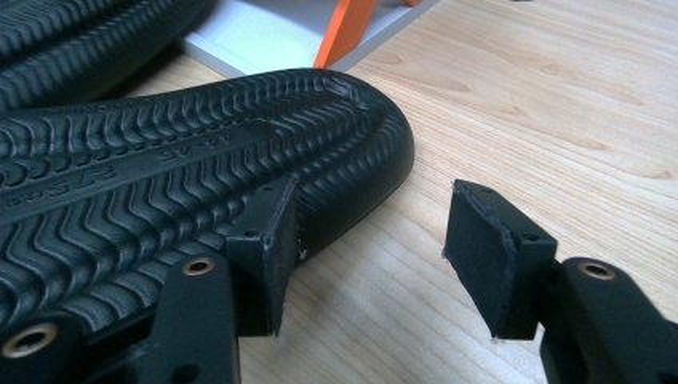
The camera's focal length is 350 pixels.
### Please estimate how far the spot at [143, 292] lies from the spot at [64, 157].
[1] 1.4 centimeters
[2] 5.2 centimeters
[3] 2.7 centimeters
2

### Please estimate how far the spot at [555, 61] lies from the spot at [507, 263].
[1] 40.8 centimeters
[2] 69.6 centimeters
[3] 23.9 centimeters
3

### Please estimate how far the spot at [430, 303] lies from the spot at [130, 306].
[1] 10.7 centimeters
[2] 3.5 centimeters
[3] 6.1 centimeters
1

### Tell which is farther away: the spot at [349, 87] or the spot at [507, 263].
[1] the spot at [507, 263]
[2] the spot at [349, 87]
2

